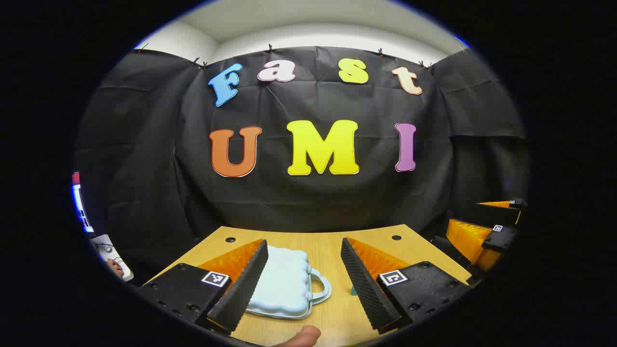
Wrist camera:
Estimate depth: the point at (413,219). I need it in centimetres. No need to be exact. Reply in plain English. The point at (413,219) has a depth from the camera of 74 centimetres.
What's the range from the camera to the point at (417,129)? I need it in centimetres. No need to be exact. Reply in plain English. The camera's distance to the point at (417,129) comes out to 70 centimetres.
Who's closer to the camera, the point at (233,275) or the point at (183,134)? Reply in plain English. In this photo, of the point at (233,275) and the point at (183,134), the one closer to the camera is the point at (233,275).
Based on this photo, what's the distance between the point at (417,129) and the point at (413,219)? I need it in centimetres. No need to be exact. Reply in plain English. A string stretched from the point at (417,129) to the point at (413,219) would measure 60 centimetres.
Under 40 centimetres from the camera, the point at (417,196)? no
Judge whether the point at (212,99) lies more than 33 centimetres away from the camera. yes
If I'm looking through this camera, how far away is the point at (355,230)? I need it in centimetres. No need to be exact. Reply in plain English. From where the picture was taken, the point at (355,230) is about 76 centimetres away.
